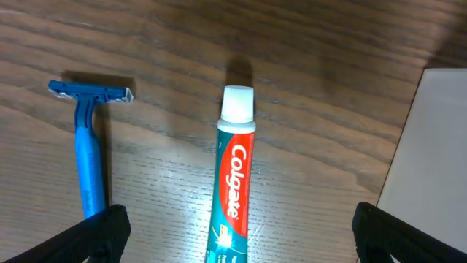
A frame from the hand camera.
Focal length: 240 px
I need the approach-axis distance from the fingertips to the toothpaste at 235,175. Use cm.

3.7

